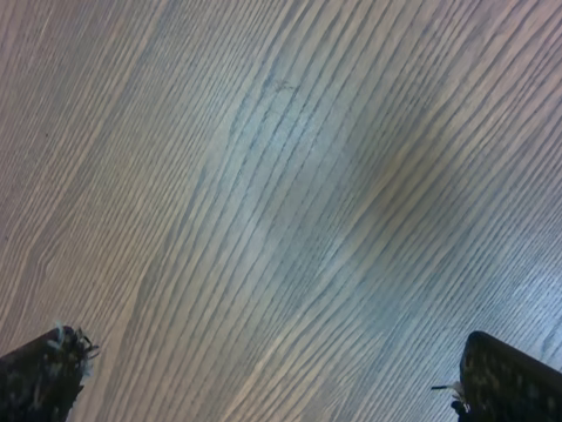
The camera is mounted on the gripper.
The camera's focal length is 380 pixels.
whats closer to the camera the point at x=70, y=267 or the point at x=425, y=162 The point at x=425, y=162
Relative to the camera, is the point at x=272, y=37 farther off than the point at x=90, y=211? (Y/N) N
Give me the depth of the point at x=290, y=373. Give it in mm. About 315 millimeters
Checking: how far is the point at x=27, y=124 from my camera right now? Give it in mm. About 320 millimeters
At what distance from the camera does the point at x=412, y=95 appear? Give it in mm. About 271 millimeters
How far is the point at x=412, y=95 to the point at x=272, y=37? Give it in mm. About 110 millimeters
